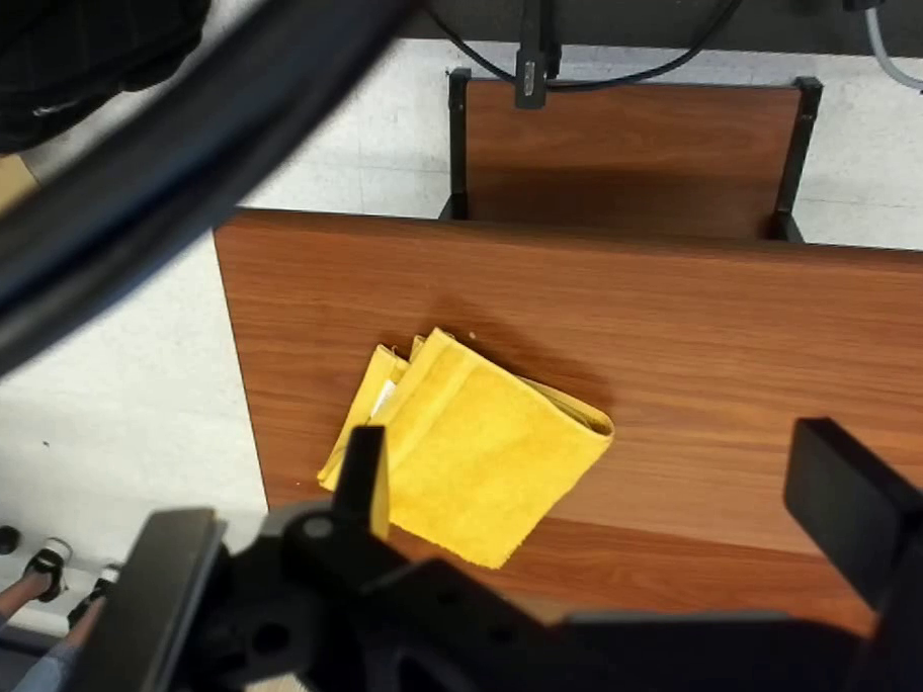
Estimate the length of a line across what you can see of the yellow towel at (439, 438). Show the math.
True span ≈ 17.5 cm
Endpoints: (355, 395), (558, 498)
Span in pixels = √((558 − 355)² + (498 − 395)²) = 228 px
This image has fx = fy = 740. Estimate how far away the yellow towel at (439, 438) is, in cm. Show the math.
Depth = focal length × true span / span in pixels = 740 × 17.5 / 228 = 56.8 cm
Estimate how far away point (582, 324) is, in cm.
51.0
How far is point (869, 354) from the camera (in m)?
0.48
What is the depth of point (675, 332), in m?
0.50
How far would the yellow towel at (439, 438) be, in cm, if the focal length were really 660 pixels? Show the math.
Depth = focal length × true span / span in pixels = 660 × 17.5 / 228 = 50.7 cm
